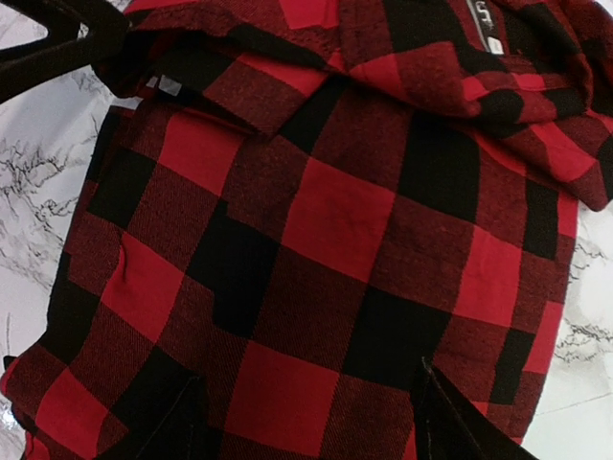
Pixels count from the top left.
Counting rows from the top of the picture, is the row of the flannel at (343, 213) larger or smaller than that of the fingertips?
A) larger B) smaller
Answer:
B)
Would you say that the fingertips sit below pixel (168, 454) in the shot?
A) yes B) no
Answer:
B)
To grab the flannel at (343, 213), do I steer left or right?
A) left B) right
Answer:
B)
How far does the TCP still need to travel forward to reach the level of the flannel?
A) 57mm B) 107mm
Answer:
A)
